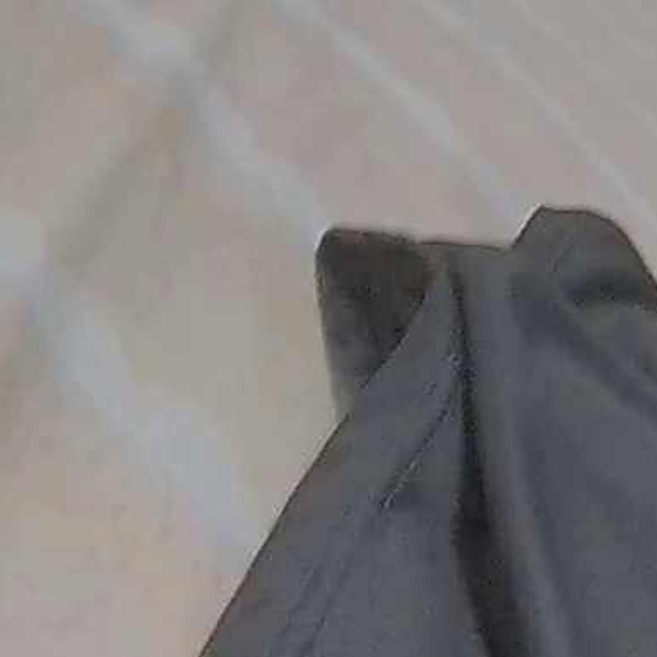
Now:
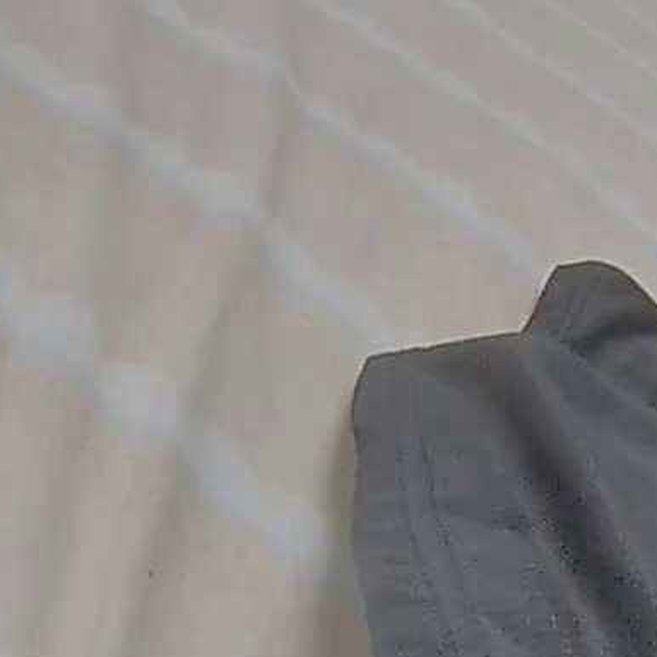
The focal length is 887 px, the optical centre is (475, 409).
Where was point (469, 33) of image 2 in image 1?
out of view
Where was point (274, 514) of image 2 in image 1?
[146, 416]
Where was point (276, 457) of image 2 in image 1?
[162, 346]
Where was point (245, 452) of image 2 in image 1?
[121, 332]
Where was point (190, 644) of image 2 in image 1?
out of view
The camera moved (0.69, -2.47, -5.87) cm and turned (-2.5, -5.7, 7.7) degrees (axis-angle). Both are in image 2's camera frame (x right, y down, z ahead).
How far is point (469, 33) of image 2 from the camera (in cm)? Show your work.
Same point in image 1: out of view, so can't triangulate
Estimated depth: about 42.2 cm
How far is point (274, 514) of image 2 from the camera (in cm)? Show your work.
Same point in image 1: (146, 416)
Lens distortion: too large to triangulate
Estimated depth: about 21.7 cm
